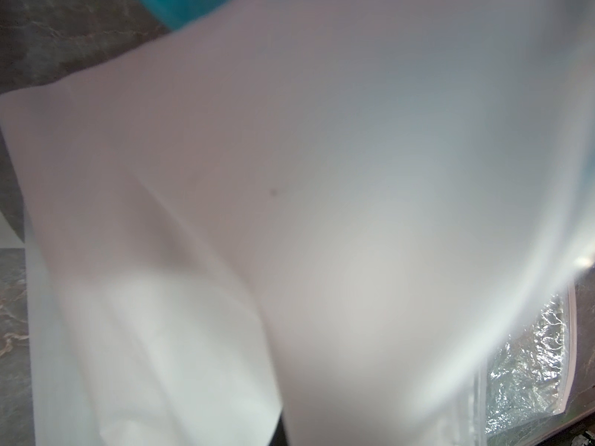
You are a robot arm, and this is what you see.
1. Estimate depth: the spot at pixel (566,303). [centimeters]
29.2
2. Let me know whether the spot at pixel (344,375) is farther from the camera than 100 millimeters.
yep
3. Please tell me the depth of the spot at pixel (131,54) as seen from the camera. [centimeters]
13.7
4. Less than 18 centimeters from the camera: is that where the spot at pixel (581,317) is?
nope
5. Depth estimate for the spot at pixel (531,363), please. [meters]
0.290
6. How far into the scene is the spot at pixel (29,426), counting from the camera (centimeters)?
14.8
